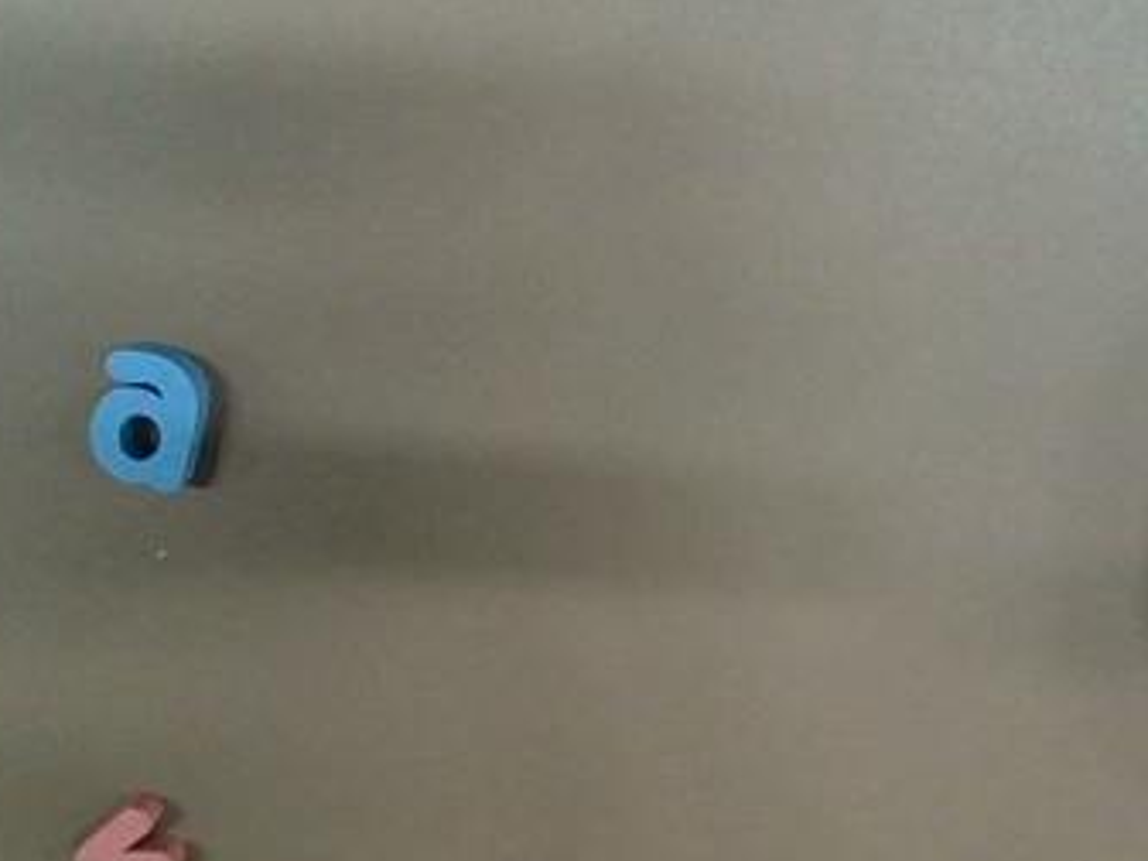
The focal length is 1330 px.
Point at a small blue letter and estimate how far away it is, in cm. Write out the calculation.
Location: (148, 425)
Opposite edges: (136, 482), (167, 349)
Apparent size = sqrt((167 - 136)^2 + (482 - 349)^2) = 137 px
Actual size ≈ 3.3 cm
Depth = focal length * actual size / apparent size = 1330 * 3.3 / 137 = 32.0 cm
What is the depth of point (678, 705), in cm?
33.8
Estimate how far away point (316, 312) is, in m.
0.309
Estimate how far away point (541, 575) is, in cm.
32.7
